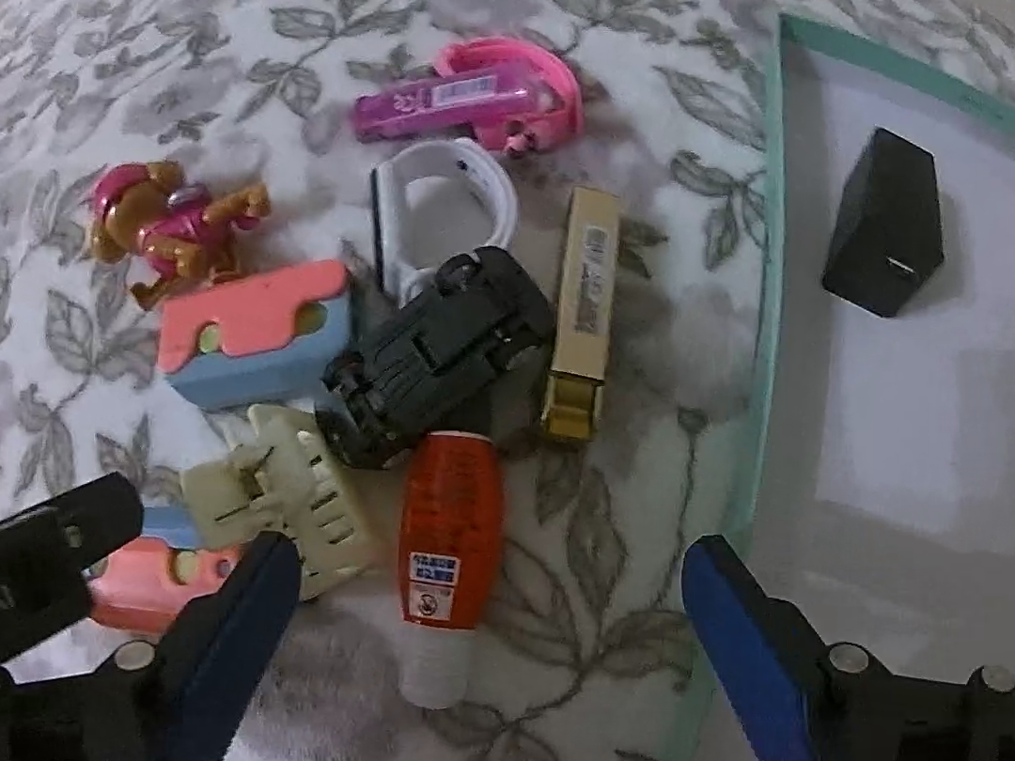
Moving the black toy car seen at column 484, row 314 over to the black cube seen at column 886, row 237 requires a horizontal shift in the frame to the right.
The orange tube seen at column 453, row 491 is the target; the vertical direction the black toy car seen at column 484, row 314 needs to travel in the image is down.
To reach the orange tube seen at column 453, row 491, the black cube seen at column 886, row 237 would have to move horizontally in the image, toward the left.
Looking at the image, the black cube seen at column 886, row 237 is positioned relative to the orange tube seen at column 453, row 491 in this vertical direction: up.
